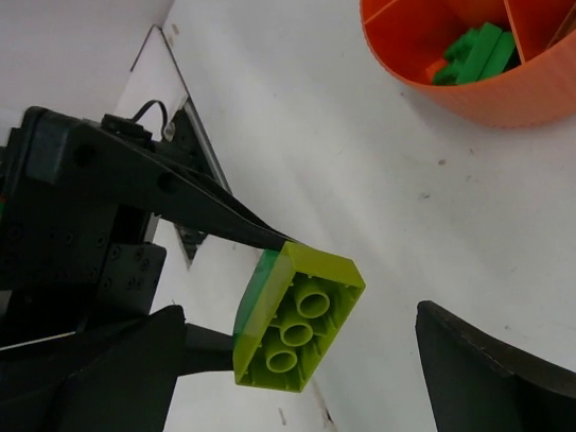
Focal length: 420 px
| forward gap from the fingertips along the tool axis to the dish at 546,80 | 4 in. |
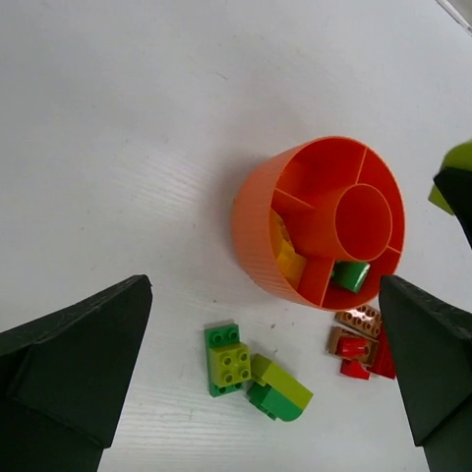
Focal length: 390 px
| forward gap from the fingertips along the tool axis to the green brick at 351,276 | 5 in. |
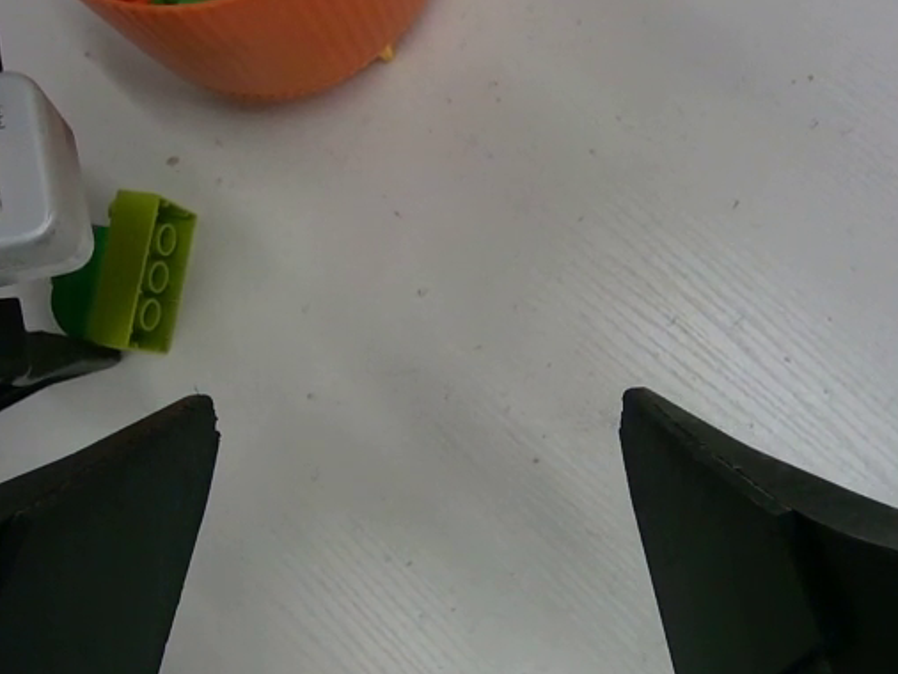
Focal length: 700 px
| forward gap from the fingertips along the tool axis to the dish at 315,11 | 6 in. |
